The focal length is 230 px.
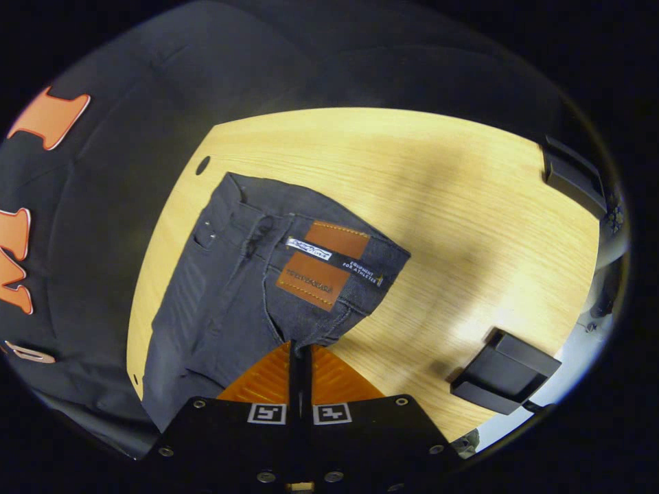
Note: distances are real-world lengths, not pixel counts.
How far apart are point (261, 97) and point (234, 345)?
66.0 cm

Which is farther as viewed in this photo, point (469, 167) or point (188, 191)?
point (188, 191)

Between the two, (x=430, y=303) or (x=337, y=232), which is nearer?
(x=430, y=303)

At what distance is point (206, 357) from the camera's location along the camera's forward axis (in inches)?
7.95

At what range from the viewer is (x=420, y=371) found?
124 mm

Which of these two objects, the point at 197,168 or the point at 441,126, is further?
the point at 197,168

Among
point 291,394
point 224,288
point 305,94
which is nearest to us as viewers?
point 291,394

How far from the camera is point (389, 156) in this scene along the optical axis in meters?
0.185

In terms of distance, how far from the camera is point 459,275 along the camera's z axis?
134mm

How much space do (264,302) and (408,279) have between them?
12.7 cm

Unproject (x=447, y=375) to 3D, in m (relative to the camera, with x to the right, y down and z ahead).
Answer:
(0.089, 0.100, 0.114)

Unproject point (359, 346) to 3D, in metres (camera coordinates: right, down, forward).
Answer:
(0.025, 0.086, 0.151)

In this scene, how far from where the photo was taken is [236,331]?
196 mm

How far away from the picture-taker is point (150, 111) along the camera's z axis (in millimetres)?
284

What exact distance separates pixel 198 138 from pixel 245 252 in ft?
1.577

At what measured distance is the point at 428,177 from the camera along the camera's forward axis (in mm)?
162

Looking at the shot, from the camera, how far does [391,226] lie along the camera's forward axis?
0.553 ft

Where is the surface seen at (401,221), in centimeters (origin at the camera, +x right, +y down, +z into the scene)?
(5.7, -2.2, 16.6)

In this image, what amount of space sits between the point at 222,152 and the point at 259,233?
281 mm

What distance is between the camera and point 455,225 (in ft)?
0.472

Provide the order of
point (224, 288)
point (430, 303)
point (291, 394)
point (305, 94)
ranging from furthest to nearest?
point (305, 94) → point (224, 288) → point (430, 303) → point (291, 394)

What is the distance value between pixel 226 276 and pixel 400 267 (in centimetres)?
18.7

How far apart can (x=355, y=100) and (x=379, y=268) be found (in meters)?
0.660
